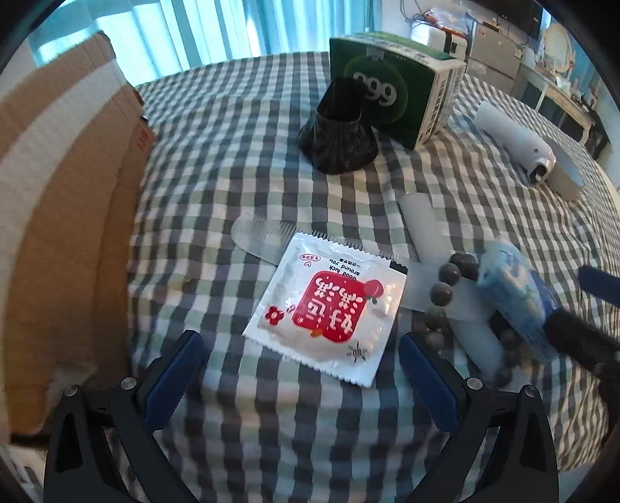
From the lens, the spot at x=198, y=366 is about 97mm away.
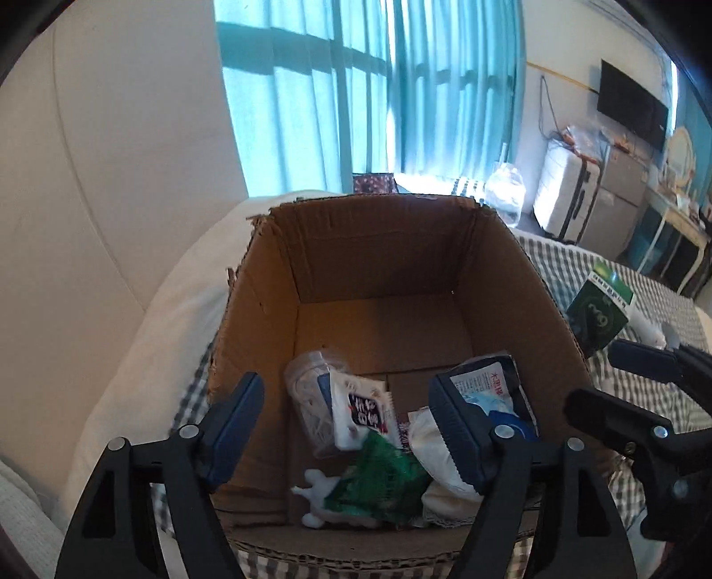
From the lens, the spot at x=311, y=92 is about 689mm away.
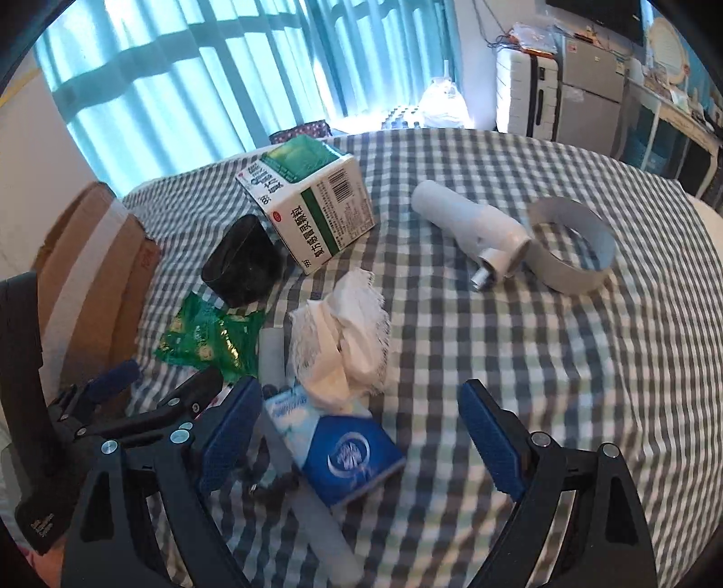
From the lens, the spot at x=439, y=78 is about 1031mm away.
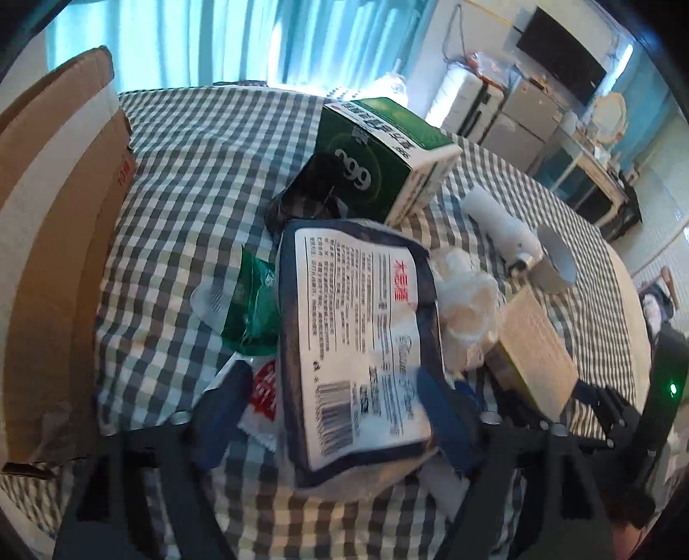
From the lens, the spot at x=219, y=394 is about 77mm away.
